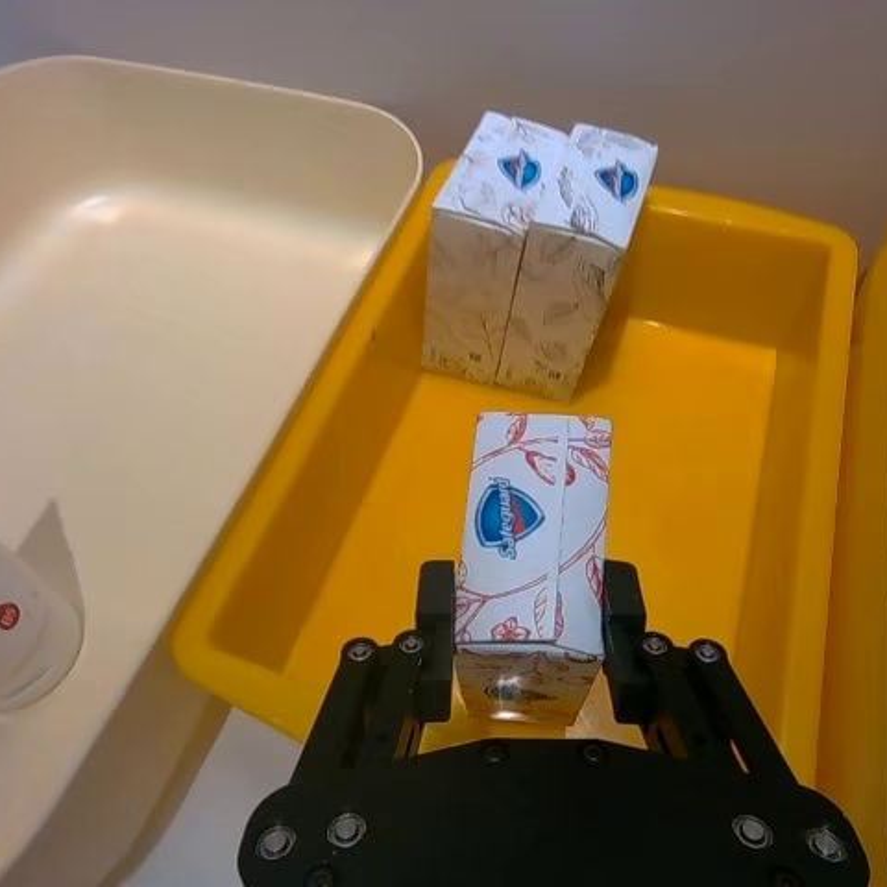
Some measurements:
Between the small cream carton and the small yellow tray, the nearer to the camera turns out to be the small cream carton.
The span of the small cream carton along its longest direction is 78 millimetres.
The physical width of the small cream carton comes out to 32 millimetres.
